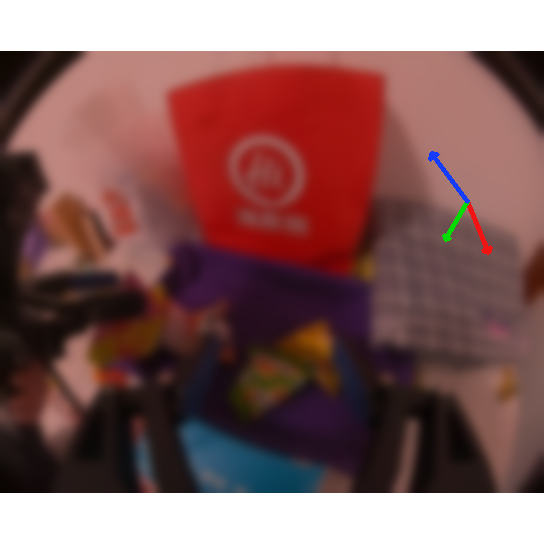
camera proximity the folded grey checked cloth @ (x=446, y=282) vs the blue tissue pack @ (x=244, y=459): The blue tissue pack
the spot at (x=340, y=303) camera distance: 26.1 cm
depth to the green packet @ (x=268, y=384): 17.5 cm
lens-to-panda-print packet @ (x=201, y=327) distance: 20.2 cm
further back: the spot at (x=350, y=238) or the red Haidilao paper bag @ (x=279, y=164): The spot at (x=350, y=238)
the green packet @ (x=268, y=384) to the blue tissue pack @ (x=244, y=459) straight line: 7.4 cm
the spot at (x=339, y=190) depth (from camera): 19.1 cm
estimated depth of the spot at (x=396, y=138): 20.6 cm
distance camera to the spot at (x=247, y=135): 17.0 cm
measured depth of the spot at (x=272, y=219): 24.6 cm
